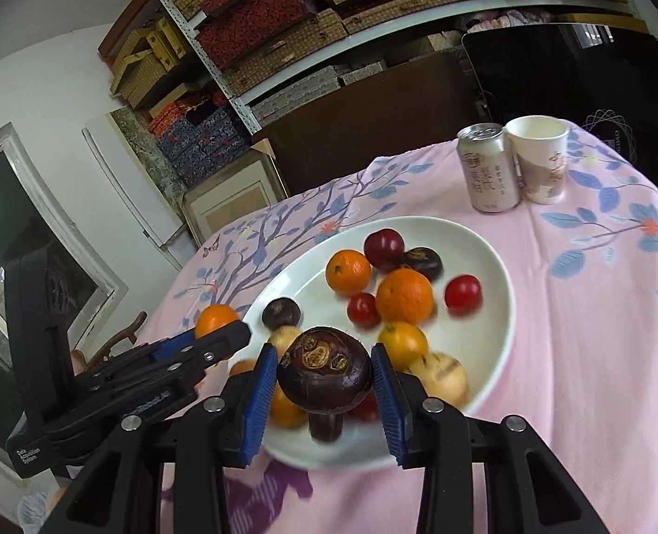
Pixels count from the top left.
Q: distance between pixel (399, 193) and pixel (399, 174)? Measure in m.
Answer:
Best guess: 0.063 m.
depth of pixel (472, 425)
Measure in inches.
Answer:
Roughly 2.7 in.
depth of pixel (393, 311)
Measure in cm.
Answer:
It's roughly 21.0 cm from the lens.
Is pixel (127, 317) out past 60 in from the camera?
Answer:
No.
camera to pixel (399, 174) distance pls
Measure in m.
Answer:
Approximately 0.444 m.
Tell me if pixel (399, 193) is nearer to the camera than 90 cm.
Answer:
Yes.
